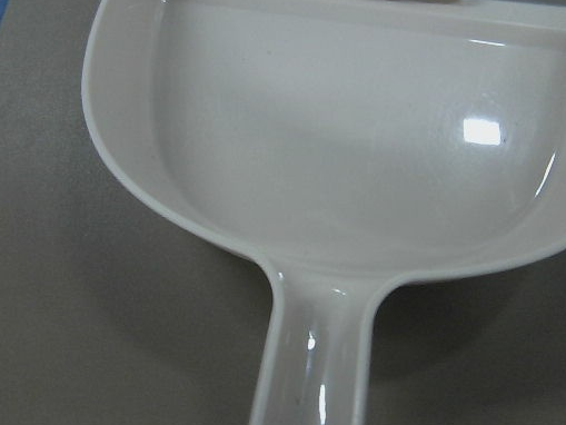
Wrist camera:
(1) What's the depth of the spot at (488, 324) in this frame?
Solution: The spot at (488, 324) sits 210 millimeters from the camera.
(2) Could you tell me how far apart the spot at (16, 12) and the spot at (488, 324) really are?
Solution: The actual distance between the spot at (16, 12) and the spot at (488, 324) is close to 276 millimeters.
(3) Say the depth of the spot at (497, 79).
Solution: In camera coordinates, the spot at (497, 79) has a depth of 241 millimeters.
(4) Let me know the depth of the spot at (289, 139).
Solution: The spot at (289, 139) appears at a camera distance of 238 millimeters.
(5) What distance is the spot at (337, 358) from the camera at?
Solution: The spot at (337, 358) appears at a camera distance of 173 millimeters.
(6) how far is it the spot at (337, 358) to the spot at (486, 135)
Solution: The spot at (337, 358) and the spot at (486, 135) sit about 128 millimeters from each other.
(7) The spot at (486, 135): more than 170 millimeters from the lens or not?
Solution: Yes
